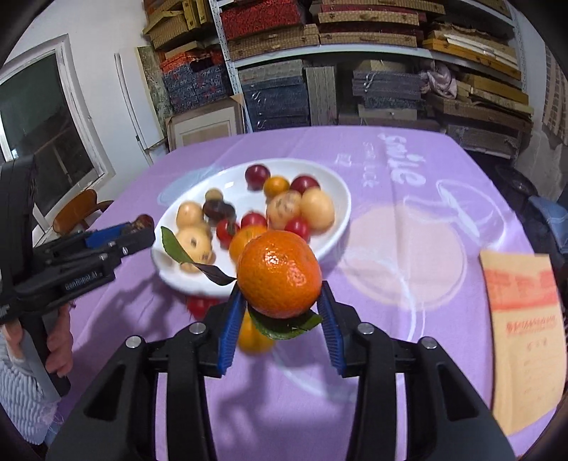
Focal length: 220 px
Tell me if the small orange fruit at (279, 272) would slide into a 9 cm opening without touching the sides. (yes/no)

yes

